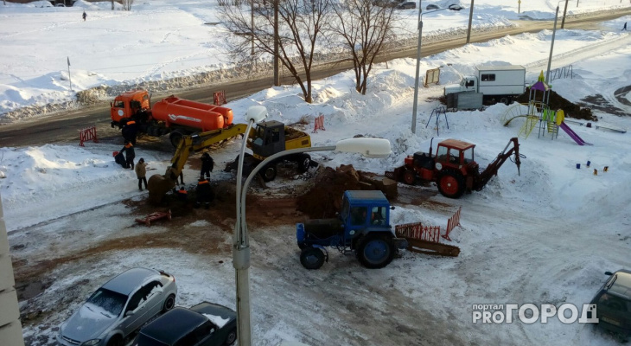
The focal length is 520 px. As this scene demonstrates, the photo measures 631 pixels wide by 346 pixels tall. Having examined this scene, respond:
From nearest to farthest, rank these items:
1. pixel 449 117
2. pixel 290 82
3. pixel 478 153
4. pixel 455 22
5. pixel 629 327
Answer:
pixel 629 327
pixel 478 153
pixel 449 117
pixel 290 82
pixel 455 22

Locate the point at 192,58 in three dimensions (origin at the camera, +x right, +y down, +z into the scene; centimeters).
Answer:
(-1104, -1026, 4697)

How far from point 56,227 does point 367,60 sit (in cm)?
2939

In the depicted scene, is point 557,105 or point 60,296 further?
point 557,105

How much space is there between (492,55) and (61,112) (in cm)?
3940

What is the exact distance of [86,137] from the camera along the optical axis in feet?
87.0

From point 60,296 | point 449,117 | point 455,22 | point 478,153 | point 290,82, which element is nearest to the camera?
point 60,296

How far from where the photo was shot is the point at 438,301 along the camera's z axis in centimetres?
1369

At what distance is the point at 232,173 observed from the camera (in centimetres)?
2228

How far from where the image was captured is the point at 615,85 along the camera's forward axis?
3969cm

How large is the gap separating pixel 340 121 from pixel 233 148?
687 cm

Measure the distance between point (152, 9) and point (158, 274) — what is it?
72812 millimetres

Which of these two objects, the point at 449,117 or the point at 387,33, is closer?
the point at 449,117

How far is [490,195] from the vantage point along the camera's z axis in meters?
20.3

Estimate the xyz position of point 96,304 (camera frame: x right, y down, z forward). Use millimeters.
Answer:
(-5092, 3063, 12180)

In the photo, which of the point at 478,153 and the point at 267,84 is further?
the point at 267,84

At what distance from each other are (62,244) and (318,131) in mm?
14880

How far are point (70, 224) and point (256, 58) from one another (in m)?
16.7

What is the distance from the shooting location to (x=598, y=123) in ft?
97.0

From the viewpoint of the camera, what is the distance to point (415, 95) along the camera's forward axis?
24875mm

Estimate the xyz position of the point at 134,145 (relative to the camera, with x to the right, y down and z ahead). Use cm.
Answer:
(-899, -135, 2602)

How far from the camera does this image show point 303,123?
2936 centimetres

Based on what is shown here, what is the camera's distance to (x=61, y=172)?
21.3m
